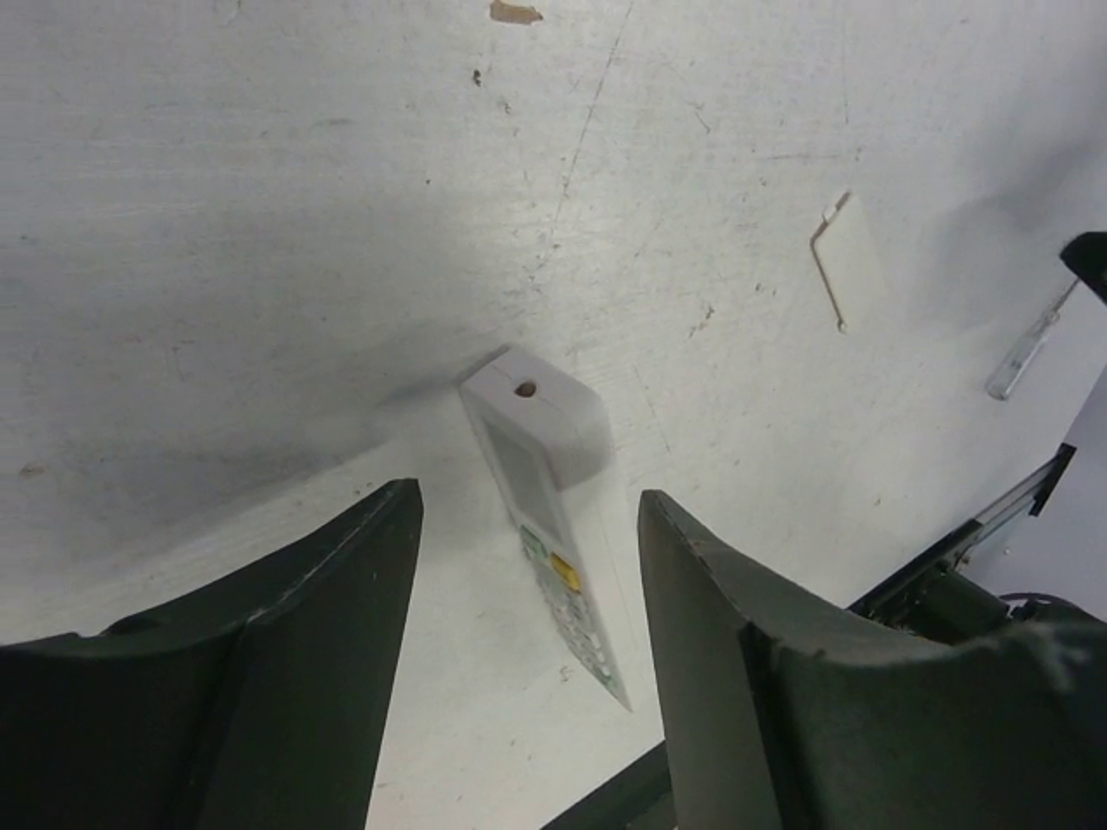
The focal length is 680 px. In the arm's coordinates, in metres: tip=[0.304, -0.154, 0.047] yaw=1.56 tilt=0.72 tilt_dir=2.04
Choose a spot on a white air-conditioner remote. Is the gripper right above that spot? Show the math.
White air-conditioner remote: pixel (540, 422)
Going straight down, the gripper lands at: (446, 430)
Gap right in the image ≈ 0.008 m
Gap up in the image ≈ 0.014 m
Image right, in the arm's axes = (cos(yaw), sin(yaw)) = (cos(1.56), sin(1.56)) = (0.011, 1.000)
Image up, in the arm's axes = (-sin(yaw), cos(yaw)) = (-1.000, 0.011)
Move = gap right * image right + gap up * image up = 0.008 * (0.011, 1.000) + 0.014 * (-1.000, 0.011) = (-0.014, 0.008) m
Target = tip + move = (0.304, -0.154) + (-0.014, 0.008) = (0.290, -0.146) m
Length of the move = sqrt((-0.014)^2 + 0.008^2) = 0.016 m
Lined up (within 0.02 m)? 0.016 < 0.02, so yes
